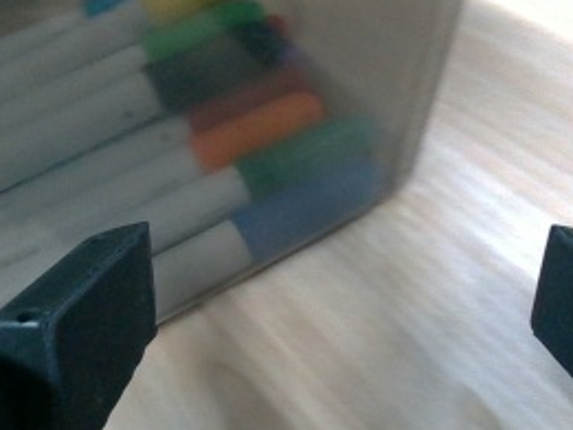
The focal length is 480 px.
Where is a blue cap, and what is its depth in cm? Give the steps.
Location: (290, 218)
Edges: (245, 241), (380, 173)
Apparent size = √((380 − 245)² + (241 − 173)²) = 151 px
True size ≈ 5.0 cm
Distance = focal length × true size / apparent size = 480 × 5.0 / 151 = 15.9 cm
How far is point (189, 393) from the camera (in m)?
0.127
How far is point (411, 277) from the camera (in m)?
0.141
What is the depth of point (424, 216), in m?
0.153
